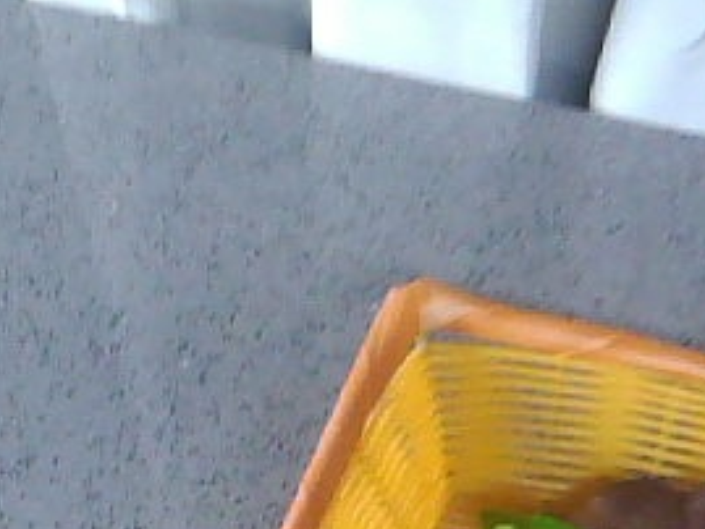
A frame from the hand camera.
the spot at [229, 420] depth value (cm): 49
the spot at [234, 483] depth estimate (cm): 48
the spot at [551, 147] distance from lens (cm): 57
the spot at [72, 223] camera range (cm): 55
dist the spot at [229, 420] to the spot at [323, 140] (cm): 14
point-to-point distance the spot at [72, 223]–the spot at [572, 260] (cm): 21
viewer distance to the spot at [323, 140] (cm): 58
